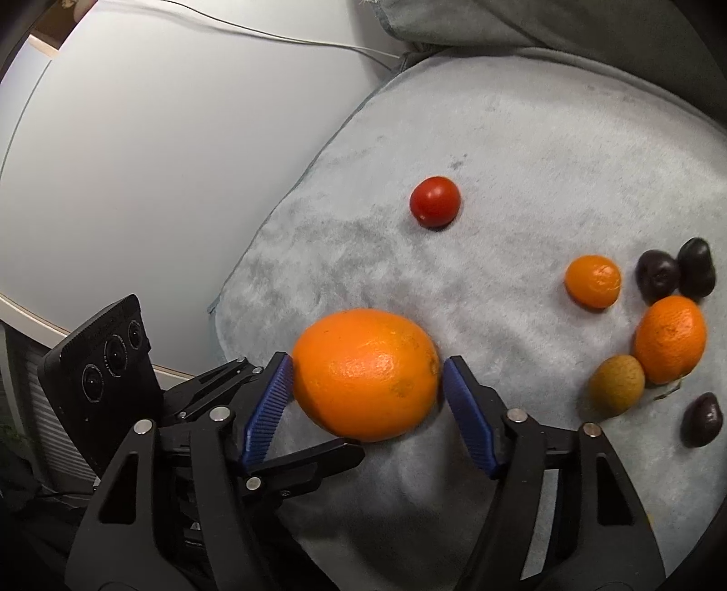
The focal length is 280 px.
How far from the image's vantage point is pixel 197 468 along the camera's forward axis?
4.9cm

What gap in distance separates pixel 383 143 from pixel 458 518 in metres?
0.287

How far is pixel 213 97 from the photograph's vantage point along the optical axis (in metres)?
0.217

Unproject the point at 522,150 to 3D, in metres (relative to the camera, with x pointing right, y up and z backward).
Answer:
(0.106, 0.092, -0.150)

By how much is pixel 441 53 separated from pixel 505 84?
12.3 centimetres

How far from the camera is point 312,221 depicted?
9.85 inches

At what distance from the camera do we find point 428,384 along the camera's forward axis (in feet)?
0.356

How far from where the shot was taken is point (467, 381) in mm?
93

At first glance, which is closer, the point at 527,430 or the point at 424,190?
the point at 527,430

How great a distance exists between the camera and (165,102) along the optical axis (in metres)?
0.189

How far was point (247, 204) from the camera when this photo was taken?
306 millimetres

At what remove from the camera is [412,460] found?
119mm

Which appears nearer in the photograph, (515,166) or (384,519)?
(384,519)

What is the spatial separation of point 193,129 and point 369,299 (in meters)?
0.263

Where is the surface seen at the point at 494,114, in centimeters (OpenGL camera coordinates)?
(10.3, 13.7, -17.5)

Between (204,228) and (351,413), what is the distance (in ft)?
0.952

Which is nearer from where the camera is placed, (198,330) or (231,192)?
(231,192)
